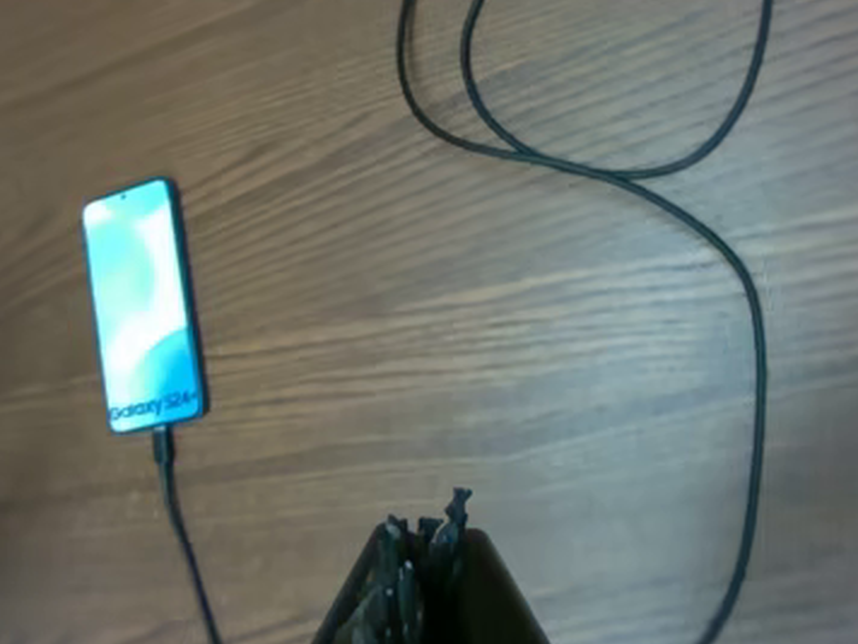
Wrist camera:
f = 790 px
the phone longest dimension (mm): 155
